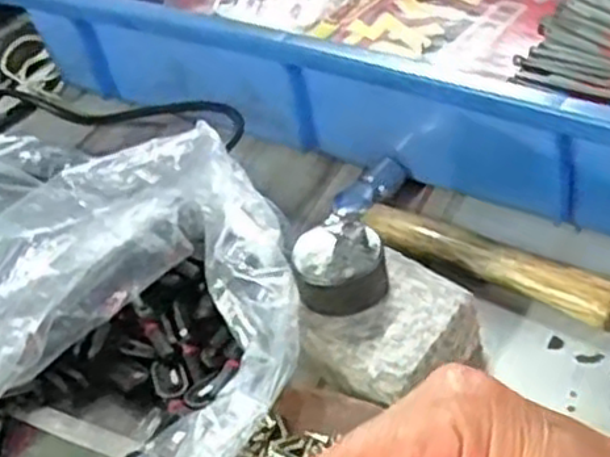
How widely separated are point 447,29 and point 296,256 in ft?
0.925

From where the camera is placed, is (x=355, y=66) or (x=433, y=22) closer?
(x=355, y=66)

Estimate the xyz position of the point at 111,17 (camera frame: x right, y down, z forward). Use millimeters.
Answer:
(-103, -114, 497)

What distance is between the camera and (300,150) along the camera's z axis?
0.494 metres

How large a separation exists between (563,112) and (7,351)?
242mm

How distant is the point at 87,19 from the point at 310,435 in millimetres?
292

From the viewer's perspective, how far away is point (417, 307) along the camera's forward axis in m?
0.353

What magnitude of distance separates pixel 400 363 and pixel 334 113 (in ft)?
0.552

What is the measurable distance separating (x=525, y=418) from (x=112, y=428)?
215mm

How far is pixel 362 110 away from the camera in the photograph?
1.453 ft

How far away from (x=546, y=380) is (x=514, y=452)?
0.546ft

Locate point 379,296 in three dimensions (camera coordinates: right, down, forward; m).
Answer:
(0.031, 0.028, 0.361)

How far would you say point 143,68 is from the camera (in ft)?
1.735

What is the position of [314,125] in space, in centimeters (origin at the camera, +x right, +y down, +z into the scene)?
(0.6, -5.5, 47.4)

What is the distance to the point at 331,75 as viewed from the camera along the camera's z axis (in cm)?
43.1

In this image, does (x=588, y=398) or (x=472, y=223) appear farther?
(x=472, y=223)

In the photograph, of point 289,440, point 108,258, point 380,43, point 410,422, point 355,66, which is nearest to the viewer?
point 410,422

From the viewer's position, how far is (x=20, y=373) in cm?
35.7

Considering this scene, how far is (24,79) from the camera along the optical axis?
58.5 centimetres

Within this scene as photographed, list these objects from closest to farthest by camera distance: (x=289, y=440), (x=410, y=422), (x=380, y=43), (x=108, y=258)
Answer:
(x=410, y=422) → (x=289, y=440) → (x=108, y=258) → (x=380, y=43)

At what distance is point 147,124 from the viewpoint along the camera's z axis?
1.801 ft

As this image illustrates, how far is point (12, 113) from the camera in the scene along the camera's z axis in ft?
1.901
